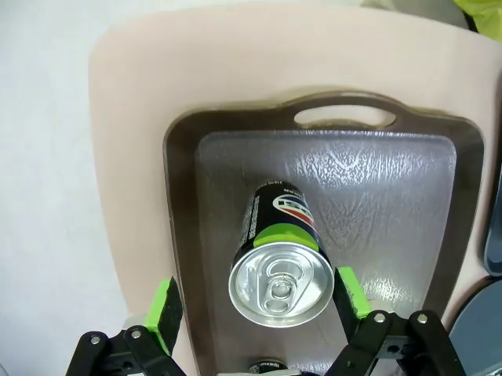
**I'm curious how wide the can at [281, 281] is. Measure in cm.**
4.7 cm

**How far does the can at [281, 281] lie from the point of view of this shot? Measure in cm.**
13.1 cm

